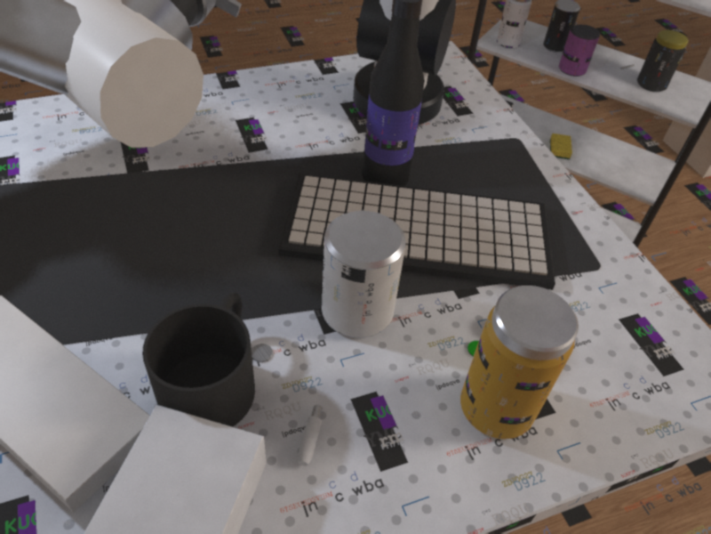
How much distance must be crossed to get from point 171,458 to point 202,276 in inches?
9.19

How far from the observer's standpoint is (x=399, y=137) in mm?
731

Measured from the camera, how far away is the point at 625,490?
1470mm

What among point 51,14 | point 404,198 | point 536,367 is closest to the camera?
point 536,367

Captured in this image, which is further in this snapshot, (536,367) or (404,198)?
(404,198)

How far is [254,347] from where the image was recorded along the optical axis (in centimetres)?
62.1

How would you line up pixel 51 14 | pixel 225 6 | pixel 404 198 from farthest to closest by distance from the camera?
pixel 404 198 > pixel 225 6 > pixel 51 14

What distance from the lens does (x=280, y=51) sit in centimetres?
267.1

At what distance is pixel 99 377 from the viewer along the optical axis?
1.842ft

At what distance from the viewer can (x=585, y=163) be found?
1851 millimetres

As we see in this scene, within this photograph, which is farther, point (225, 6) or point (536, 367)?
point (225, 6)

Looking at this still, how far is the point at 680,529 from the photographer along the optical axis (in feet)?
4.654

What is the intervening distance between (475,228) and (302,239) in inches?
7.81

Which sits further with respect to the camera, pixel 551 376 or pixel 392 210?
pixel 392 210

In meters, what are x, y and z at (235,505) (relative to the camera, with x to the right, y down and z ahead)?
(-0.089, 0.175, 0.471)

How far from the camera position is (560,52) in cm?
175.0

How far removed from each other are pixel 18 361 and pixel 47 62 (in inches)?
10.37

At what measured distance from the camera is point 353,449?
22.01 inches

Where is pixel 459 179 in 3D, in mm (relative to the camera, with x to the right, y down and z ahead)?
(133, -111, 813)

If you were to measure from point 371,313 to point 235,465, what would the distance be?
0.191 m

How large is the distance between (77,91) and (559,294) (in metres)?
0.517

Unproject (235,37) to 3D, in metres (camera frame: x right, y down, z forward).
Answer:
(-0.509, -0.974, 2.721)

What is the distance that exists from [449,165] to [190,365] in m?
0.425
